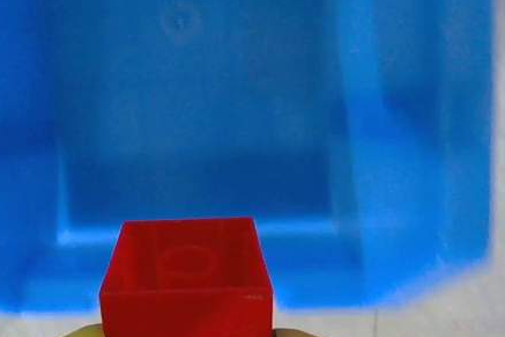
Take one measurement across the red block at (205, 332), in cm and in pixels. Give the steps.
Actual size ≈ 3.0 cm
Edge pixels: (106, 334), (271, 332)
Size in the image = √((271 − 106)² + (334 − 332)²) = 165 px
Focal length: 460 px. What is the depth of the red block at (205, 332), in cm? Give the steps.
Depth = focal length × actual size ÷ size in the image = 460 × 3.0 ÷ 165 = 8.4 cm
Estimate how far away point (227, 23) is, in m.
0.200
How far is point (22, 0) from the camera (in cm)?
18.9
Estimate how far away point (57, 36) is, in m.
0.209
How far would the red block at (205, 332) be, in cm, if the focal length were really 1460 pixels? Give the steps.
Depth = focal length × actual size ÷ size in the image = 1460 × 3.0 ÷ 165 = 26.5 cm
